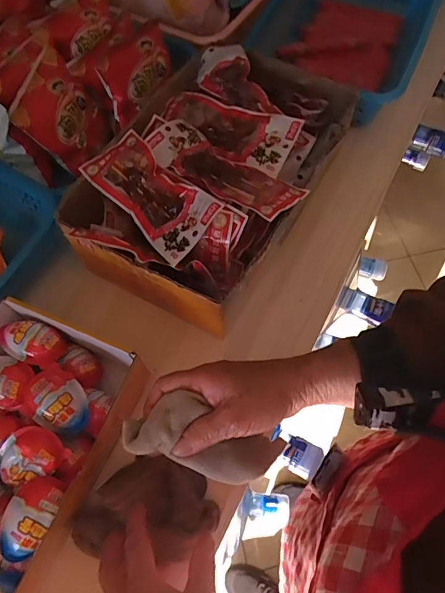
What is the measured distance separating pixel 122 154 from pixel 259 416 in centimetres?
35.3

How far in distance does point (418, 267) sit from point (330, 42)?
3.110 ft

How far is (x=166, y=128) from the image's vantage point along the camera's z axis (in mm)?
516

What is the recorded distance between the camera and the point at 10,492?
397 millimetres

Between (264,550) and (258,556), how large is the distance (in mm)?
24

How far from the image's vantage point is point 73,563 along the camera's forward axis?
411mm

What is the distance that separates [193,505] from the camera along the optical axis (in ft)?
1.40

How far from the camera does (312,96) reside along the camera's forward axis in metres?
0.60

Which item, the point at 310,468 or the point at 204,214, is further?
the point at 310,468

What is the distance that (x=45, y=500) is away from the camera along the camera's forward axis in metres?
0.38

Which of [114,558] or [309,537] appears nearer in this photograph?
[114,558]

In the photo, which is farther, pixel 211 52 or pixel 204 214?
pixel 211 52

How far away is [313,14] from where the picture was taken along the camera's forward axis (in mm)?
757

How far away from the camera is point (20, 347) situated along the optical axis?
438mm

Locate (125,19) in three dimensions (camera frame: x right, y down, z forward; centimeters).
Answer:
(-13.9, -39.8, 60.2)

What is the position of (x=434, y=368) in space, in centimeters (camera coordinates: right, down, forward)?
(16.2, 5.5, 32.0)

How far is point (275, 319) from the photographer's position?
1.745 feet

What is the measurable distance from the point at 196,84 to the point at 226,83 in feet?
0.20

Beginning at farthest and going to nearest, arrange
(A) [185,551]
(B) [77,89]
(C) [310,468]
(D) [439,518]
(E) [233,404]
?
(C) [310,468] > (B) [77,89] > (A) [185,551] > (E) [233,404] > (D) [439,518]

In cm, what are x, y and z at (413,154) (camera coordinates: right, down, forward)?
(62.0, -46.1, 136.3)

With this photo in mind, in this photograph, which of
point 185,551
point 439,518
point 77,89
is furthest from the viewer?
point 77,89

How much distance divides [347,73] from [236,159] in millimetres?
324

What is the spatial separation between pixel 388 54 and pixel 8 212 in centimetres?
65.5
